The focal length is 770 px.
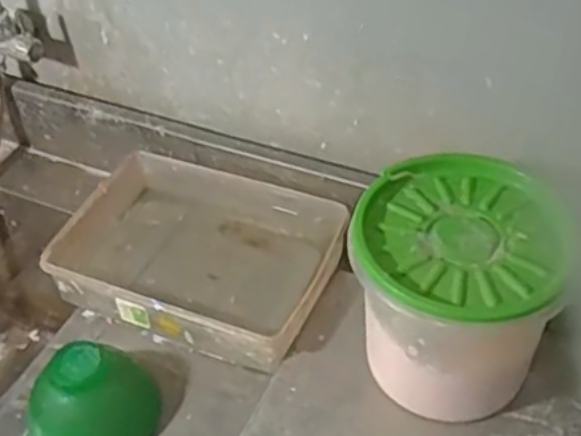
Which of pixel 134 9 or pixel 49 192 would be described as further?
pixel 49 192

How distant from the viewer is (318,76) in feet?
2.512

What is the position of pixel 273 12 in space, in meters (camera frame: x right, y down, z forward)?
(-0.017, -0.197, 0.735)

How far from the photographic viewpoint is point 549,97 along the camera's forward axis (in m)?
0.708

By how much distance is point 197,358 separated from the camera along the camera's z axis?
0.754 m

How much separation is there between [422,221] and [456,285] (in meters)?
0.072

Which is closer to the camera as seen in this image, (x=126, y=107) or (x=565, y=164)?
(x=565, y=164)

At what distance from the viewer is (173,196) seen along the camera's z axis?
88.6 cm

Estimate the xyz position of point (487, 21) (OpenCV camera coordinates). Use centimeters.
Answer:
(17.5, -17.5, 68.8)

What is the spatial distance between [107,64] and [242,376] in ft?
1.317

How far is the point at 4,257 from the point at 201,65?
20.32 inches

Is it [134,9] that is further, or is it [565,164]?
[134,9]

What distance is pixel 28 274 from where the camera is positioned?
1158 mm

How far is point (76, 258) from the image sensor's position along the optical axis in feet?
2.716

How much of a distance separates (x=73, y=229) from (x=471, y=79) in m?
0.440

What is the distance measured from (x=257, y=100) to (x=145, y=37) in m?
0.141

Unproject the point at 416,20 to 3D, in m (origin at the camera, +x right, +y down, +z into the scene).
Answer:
(0.114, -0.178, 0.694)

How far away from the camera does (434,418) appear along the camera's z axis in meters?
0.667

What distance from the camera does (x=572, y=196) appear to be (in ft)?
2.399

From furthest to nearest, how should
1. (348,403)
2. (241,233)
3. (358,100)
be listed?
1. (241,233)
2. (358,100)
3. (348,403)

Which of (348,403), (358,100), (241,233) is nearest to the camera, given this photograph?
(348,403)

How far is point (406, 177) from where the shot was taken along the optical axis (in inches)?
25.88

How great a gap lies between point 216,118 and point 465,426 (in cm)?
43.1
